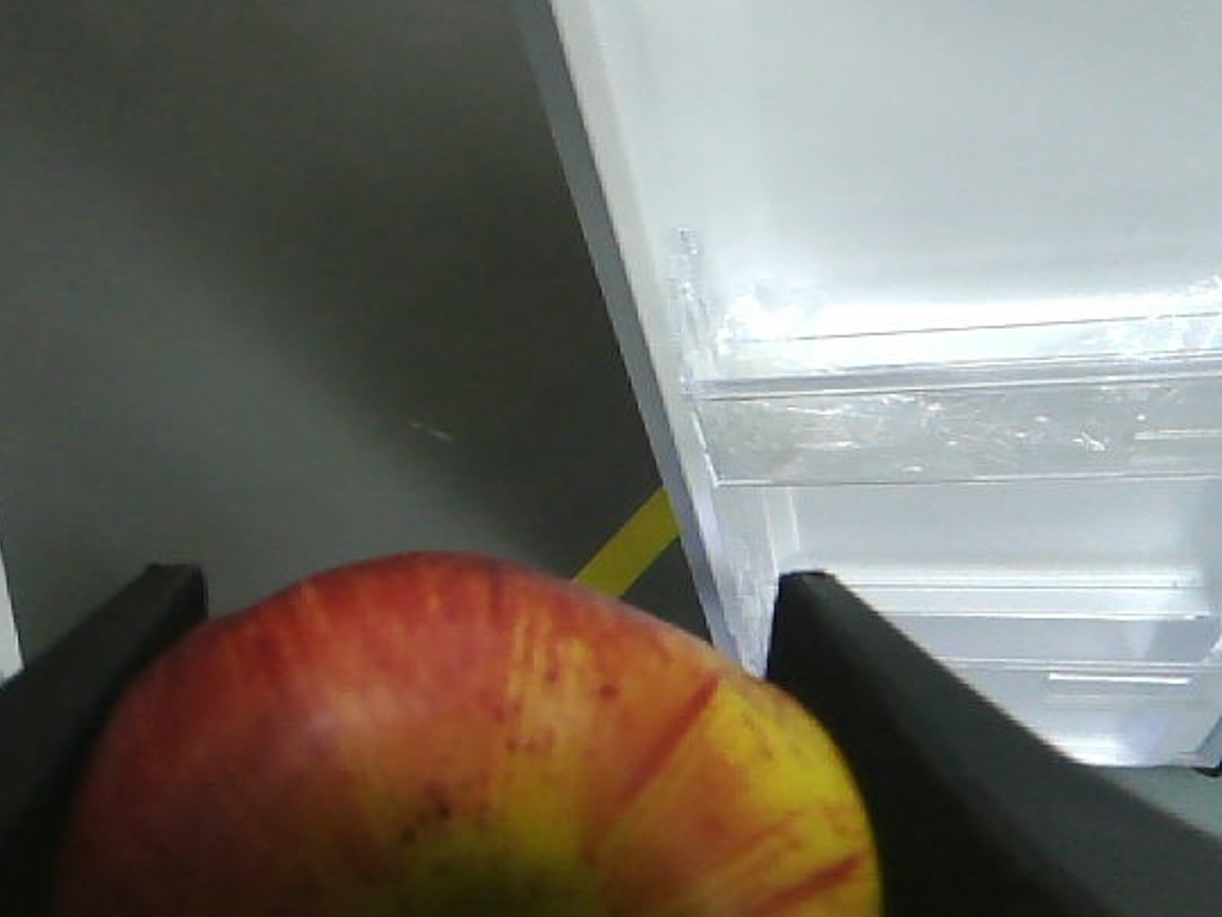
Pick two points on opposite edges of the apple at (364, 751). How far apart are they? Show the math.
Physical span ≈ 5.4 cm
Edges: (96, 751), (836, 751)
Span in pixels = 836 - 96 = 740 px
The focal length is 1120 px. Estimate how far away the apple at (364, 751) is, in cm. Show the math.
Depth = focal length * physical span / span in pixels = 1120 * 5.4 / 740 = 8.2 cm
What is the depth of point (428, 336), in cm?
154.6
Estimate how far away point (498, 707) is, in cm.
8.3
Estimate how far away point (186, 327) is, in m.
1.684
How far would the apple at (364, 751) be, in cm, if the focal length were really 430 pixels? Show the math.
Depth = focal length * physical span / span in pixels = 430 * 5.4 / 740 = 3.1 cm
